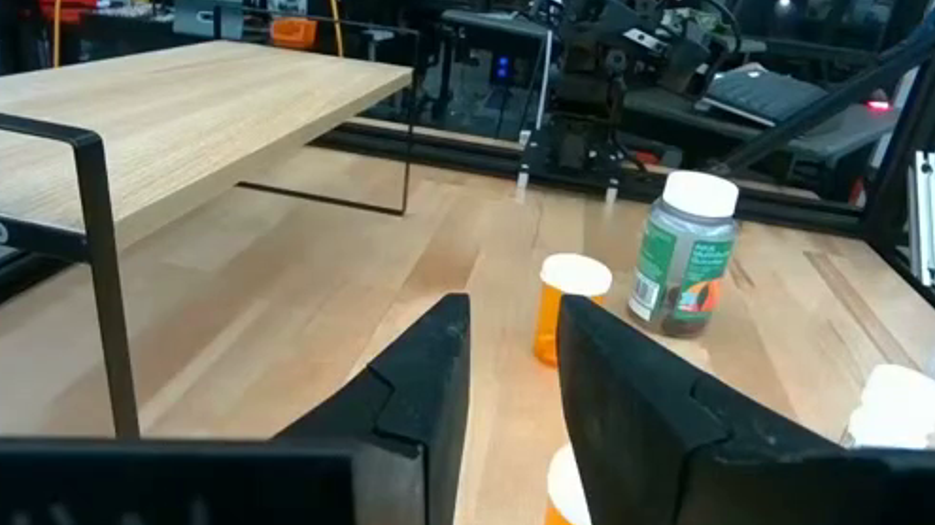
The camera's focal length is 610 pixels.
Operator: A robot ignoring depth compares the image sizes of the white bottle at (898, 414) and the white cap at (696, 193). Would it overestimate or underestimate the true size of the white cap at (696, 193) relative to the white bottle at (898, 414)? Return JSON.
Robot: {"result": "underestimate"}
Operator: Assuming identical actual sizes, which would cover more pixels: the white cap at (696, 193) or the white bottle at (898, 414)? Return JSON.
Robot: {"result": "the white bottle"}
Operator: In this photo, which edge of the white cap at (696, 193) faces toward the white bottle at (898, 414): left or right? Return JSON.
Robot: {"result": "right"}
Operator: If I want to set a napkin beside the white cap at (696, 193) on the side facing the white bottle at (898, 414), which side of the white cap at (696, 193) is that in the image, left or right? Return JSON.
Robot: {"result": "right"}
